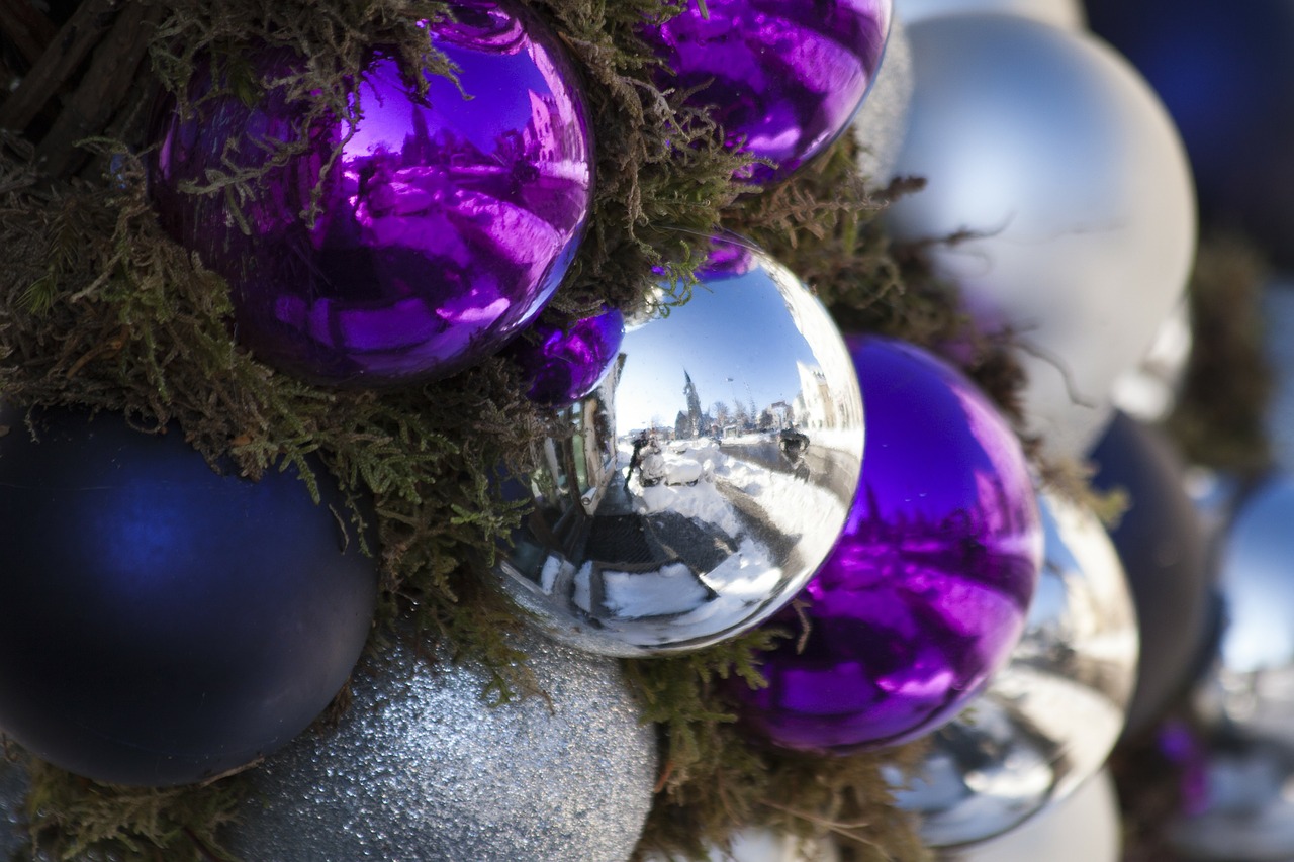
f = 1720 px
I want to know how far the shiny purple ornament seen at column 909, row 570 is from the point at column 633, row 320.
64 mm.

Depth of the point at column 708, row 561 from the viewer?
240 mm.

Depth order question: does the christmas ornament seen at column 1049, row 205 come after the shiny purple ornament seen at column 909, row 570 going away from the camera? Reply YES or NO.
YES.

